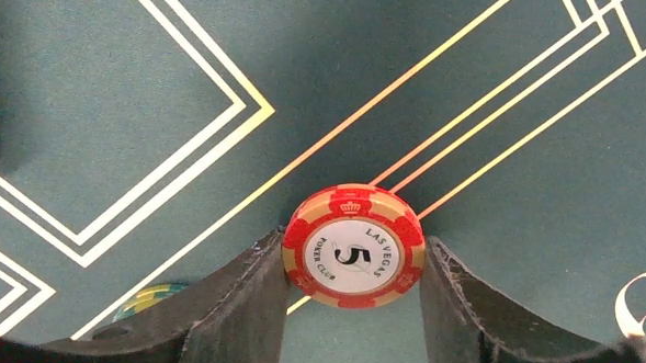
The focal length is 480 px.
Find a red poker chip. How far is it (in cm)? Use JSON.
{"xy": [352, 246], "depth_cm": 13.3}
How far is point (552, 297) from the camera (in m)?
0.177
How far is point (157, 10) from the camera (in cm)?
11.8
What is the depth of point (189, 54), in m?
0.124
